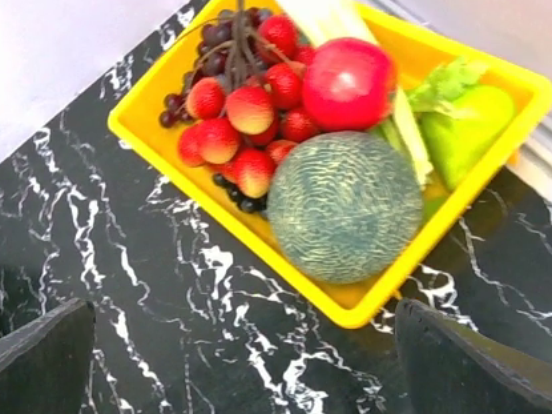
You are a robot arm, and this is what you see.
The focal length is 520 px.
nearest pick (point 303,396, point 162,20):
point 303,396
spatial distance point 534,25 to point 161,352 (mm):
435
point 161,352 depth (mm):
502
point 534,25 depth (from camera) (mm):
438
point 431,17 distance from viewpoint (mm):
570
line length point 303,396 to point 431,17 (mm):
407
